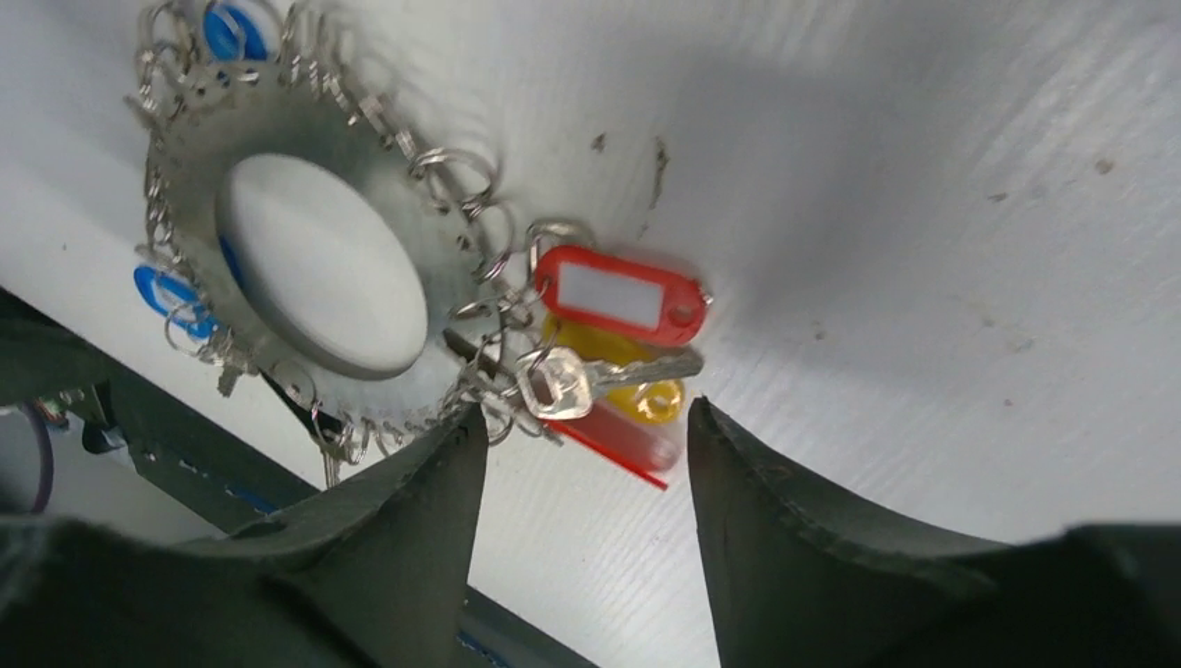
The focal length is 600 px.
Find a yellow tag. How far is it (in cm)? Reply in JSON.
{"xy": [649, 402], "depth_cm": 18.1}
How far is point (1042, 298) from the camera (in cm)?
12.5
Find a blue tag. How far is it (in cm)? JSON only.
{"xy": [231, 31], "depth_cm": 17.0}
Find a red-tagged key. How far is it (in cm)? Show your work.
Pixel: (621, 295)
Edges: (535, 273), (704, 319)
Size in the image = sqrt((704 - 535)^2 + (319 - 273)^2) = 175 px
Actual size ≈ 4.9 cm
Distance from the camera = focal length * actual size / size in the image = 600 * 4.9 / 175 = 16.8 cm
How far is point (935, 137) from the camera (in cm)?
11.8
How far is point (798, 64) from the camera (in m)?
0.121
